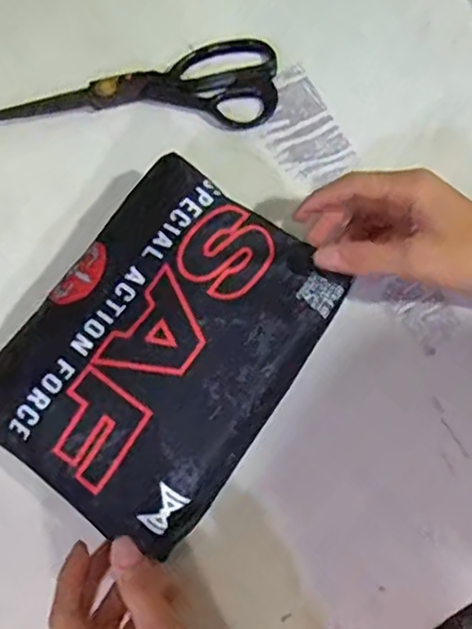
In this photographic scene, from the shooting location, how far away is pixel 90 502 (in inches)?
14.99

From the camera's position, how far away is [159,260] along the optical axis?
0.394 metres

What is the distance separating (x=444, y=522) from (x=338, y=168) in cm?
25.9

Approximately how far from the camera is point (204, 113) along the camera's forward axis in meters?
0.495

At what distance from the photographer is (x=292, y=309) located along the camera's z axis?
39.4 cm

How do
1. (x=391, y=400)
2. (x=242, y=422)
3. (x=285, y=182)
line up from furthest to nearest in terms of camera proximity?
(x=285, y=182) → (x=391, y=400) → (x=242, y=422)

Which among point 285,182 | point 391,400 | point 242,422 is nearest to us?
point 242,422

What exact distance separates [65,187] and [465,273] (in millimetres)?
303

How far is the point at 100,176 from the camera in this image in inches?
19.51

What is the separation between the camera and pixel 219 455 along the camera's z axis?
0.371 meters

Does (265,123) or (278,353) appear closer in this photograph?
(278,353)

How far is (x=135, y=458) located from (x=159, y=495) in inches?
1.01

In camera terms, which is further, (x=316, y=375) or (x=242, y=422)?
(x=316, y=375)

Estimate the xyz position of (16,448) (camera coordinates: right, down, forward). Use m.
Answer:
(-0.129, 0.080, 0.390)

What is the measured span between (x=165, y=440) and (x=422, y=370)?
0.575 ft

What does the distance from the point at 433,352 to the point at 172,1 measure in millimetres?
353

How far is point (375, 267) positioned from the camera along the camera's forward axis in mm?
380

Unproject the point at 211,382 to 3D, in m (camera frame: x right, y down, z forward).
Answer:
(-0.013, 0.040, 0.374)

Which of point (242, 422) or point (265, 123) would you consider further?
point (265, 123)

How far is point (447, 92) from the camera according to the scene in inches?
18.99

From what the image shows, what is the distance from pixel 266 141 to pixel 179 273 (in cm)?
15.5

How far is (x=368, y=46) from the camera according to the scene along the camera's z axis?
0.505 meters

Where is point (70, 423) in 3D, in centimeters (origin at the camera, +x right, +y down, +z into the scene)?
(-9.6, 6.4, 38.3)
